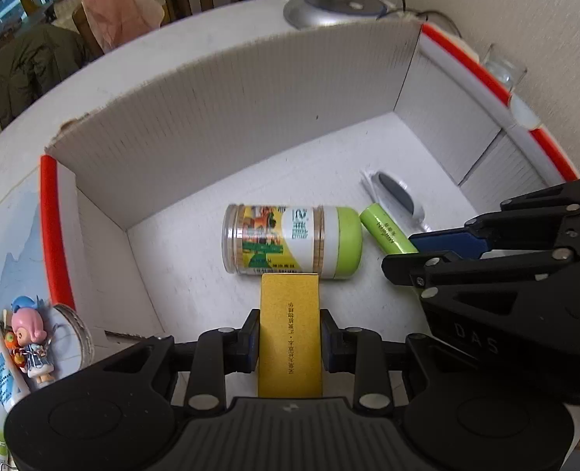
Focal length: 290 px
Input: The point at (251, 390) is how far from the camera? [centimeters] Roughly is fine.
Output: roughly 17 cm
Input: Tell me how far into the scene the point at (186, 262) sits, measured from the camera. [centimeters] Roughly is fine.
Output: roughly 20 cm
Input: Depth estimate for the point at (217, 264), please. [centimeters] Roughly is fine.
Output: roughly 20 cm
Input: Which object, the point at (469, 168) or the point at (117, 308), has more distance to the camera?
Output: the point at (469, 168)
